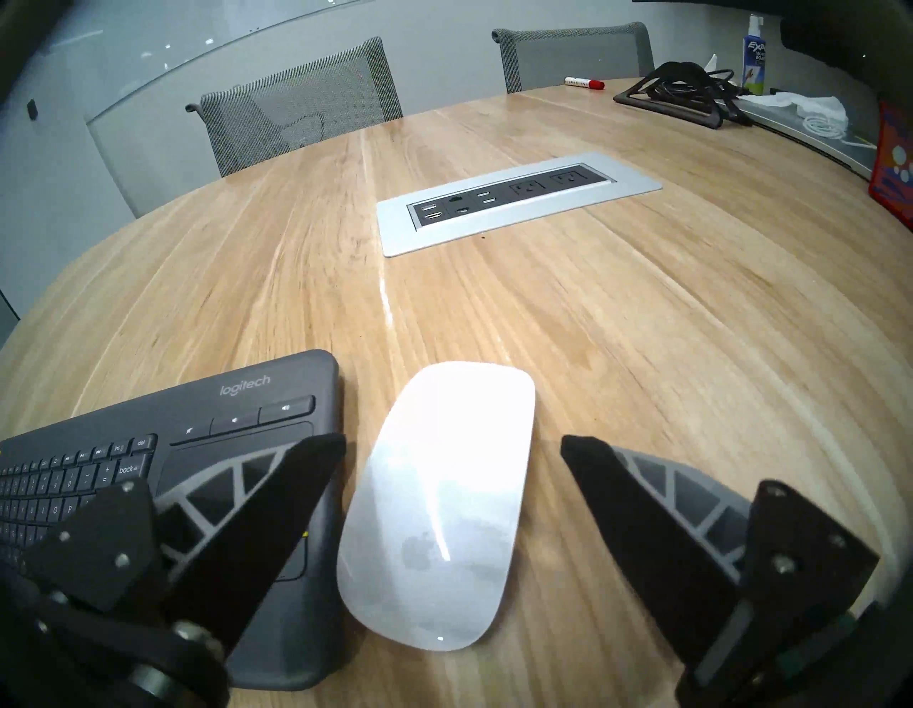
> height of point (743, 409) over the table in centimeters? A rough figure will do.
Around 0 cm.
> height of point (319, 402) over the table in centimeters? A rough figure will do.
Around 2 cm.
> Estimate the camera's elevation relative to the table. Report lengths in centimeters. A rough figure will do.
Around 13 cm.
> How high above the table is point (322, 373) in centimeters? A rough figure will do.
Around 2 cm.
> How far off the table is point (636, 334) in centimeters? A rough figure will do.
Around 0 cm.
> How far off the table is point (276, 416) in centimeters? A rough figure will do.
Around 2 cm.
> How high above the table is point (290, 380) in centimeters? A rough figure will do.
Around 2 cm.
